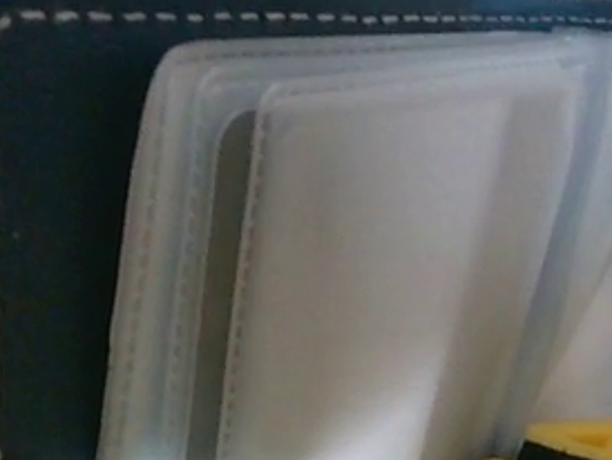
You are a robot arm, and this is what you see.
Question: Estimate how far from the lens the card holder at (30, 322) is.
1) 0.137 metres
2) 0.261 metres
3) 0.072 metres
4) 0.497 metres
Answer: 3) 0.072 metres

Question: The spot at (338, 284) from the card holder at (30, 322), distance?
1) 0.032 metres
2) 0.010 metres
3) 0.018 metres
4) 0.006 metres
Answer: 1) 0.032 metres

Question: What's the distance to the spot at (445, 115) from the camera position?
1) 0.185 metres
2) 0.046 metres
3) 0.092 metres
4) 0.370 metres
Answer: 3) 0.092 metres

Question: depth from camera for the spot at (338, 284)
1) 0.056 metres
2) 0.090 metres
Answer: 2) 0.090 metres

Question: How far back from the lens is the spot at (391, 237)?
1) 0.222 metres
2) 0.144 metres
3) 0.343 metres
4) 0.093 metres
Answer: 4) 0.093 metres

